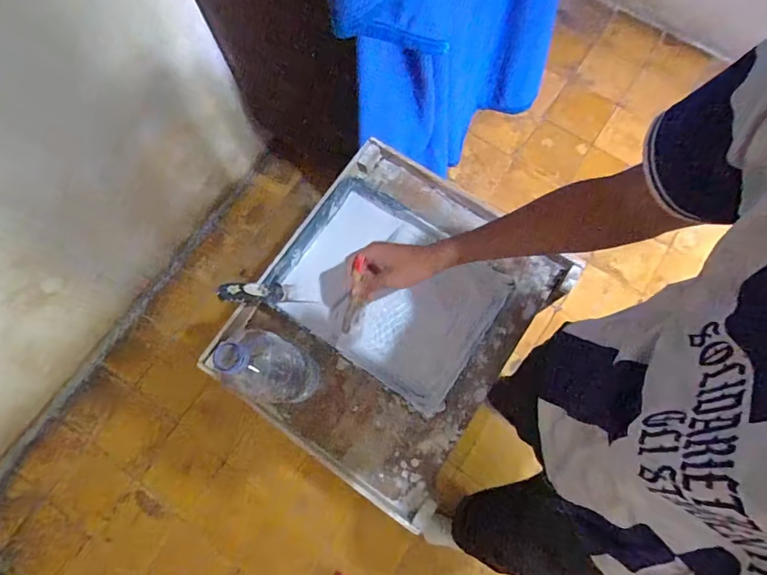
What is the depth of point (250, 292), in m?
0.707
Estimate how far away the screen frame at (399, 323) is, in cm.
77.6
